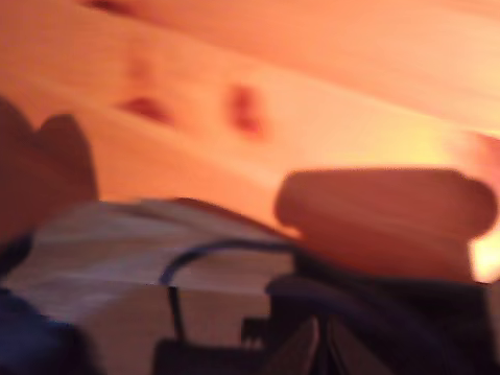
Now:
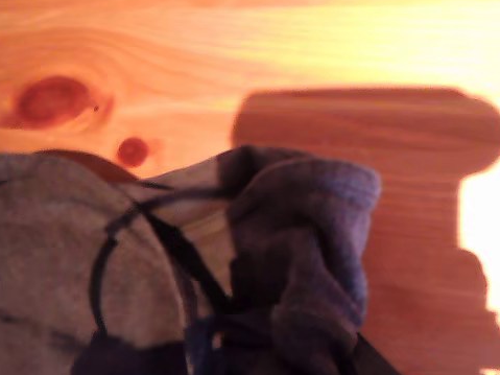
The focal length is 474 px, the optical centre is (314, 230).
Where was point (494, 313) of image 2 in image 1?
out of view
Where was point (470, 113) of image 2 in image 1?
out of view
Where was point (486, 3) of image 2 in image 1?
out of view
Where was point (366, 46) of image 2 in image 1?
out of view
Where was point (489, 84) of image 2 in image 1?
out of view
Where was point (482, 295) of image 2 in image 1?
out of view
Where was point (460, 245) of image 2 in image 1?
out of view
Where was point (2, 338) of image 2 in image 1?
out of view
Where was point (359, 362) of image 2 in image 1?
on the gripper
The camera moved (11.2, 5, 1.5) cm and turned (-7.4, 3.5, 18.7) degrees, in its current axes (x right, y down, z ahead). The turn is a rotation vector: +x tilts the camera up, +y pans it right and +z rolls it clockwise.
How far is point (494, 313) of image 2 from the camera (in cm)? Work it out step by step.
Match in image 1: out of view, so can't triangulate
Depth by eye ≈ 16.2 cm
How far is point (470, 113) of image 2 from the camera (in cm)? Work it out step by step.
Match in image 1: out of view, so can't triangulate
Depth by eye ≈ 15.8 cm
